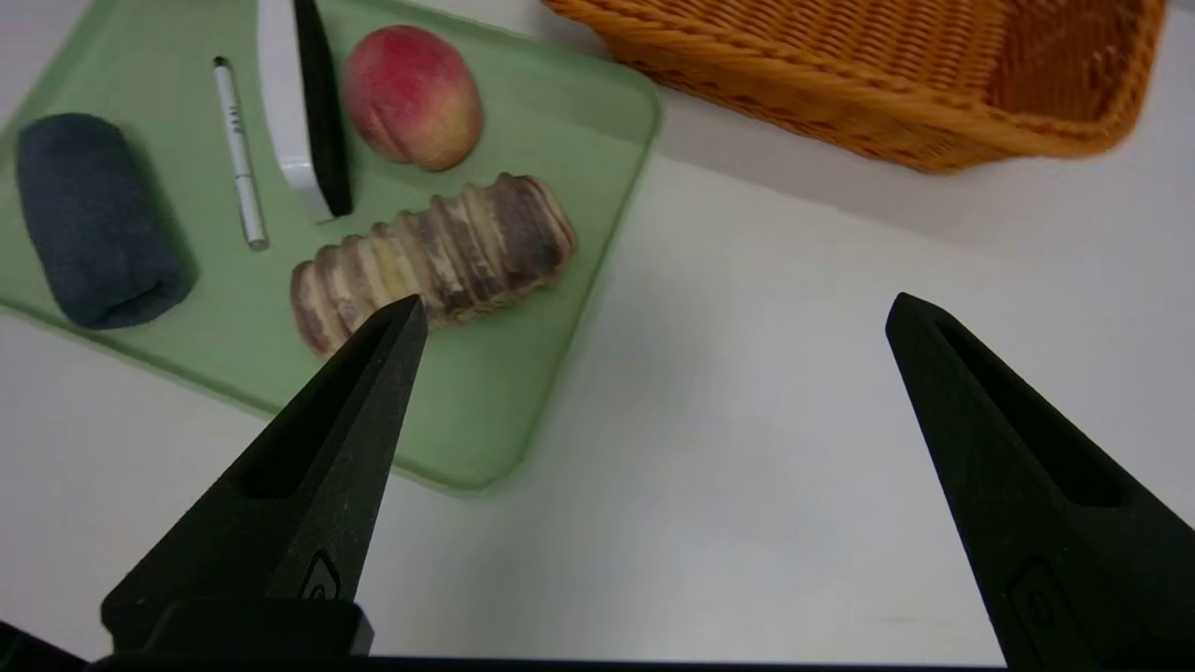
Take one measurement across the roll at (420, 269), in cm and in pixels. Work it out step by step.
Real size ≈ 14.8 cm
Edge pixels: (293, 314), (567, 218)
Apparent size = √((567 - 293)² + (314 - 218)²) = 290 px
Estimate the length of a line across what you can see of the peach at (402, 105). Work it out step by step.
Real size ≈ 6.8 cm
Edge pixels: (359, 132), (467, 66)
Apparent size = √((467 - 359)² + (132 - 66)²) = 127 px
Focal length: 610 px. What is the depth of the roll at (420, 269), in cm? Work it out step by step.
Depth = focal length × real size / apparent size = 610 × 14.8 / 290 = 31.1 cm
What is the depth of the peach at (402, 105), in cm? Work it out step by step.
Depth = focal length × real size / apparent size = 610 × 6.8 / 127 = 32.7 cm
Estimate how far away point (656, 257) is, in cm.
34.8
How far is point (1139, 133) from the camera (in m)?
0.360
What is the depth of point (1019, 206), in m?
0.350
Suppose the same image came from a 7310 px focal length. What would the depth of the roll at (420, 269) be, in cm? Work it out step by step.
Depth = focal length × real size / apparent size = 7310 × 14.8 / 290 = 373.1 cm
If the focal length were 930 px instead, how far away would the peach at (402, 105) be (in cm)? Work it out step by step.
Depth = focal length × real size / apparent size = 930 × 6.8 / 127 = 49.8 cm
